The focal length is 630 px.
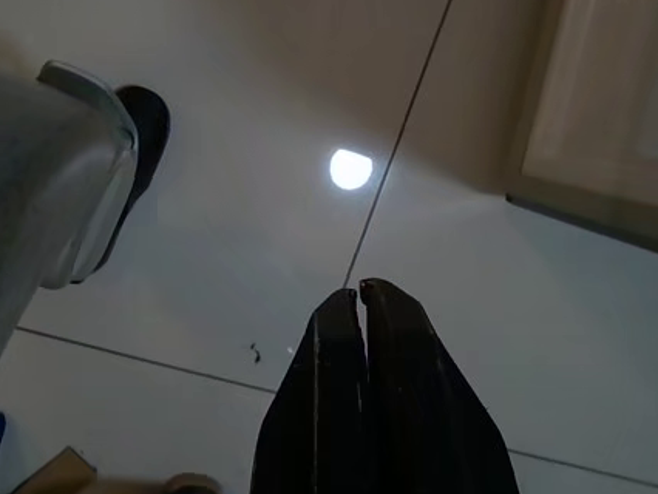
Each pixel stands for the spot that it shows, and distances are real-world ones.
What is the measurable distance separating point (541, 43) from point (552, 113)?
7.7 cm

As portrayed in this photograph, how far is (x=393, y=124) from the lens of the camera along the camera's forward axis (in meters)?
0.664

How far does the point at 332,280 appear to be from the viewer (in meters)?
0.694

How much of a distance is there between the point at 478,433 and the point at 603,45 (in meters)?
0.557

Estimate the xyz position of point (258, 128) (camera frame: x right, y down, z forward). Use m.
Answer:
(-0.073, -0.122, 0.639)

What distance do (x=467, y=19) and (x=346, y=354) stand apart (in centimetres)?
63.5

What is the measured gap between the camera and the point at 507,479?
0.237ft

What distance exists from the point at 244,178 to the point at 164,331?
0.604ft

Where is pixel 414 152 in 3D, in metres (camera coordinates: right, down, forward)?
(0.092, -0.103, 0.675)

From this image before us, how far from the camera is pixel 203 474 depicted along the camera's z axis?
2.359 ft

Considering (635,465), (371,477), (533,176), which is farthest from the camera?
(635,465)

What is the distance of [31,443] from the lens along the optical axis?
67.2cm

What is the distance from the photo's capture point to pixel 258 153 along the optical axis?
64.6 centimetres

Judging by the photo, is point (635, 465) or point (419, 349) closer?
point (419, 349)

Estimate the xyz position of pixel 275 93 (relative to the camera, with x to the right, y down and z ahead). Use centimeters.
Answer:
(-5.5, -15.8, 63.3)

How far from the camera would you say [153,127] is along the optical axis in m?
0.592

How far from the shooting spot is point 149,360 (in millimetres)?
675

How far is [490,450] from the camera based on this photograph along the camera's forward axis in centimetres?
7.4

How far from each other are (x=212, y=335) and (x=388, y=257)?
0.210 m

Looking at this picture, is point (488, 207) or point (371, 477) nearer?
point (371, 477)

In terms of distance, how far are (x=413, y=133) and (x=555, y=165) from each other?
5.99 inches

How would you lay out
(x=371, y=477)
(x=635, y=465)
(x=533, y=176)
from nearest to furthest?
(x=371, y=477) < (x=533, y=176) < (x=635, y=465)

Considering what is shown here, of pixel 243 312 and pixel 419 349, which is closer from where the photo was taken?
pixel 419 349
